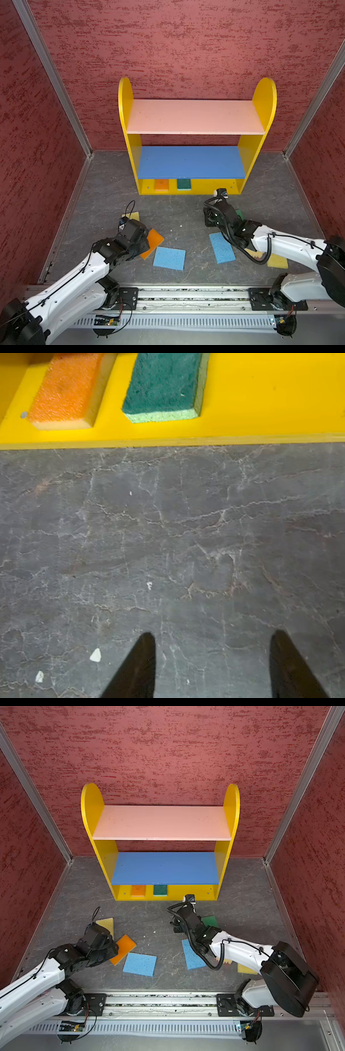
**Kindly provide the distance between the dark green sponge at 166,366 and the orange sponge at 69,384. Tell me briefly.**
roughly 107 mm

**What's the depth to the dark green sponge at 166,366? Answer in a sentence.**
I'd estimate 251 mm.

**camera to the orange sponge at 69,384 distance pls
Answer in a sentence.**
The orange sponge at 69,384 sits about 292 mm away.

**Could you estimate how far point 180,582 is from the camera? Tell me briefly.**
About 221 mm from the camera.

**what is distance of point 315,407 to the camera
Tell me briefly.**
Somewhere near 203 mm.

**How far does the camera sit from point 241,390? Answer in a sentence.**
It's 234 mm away.

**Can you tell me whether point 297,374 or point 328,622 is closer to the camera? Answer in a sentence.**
Point 328,622 is closer.

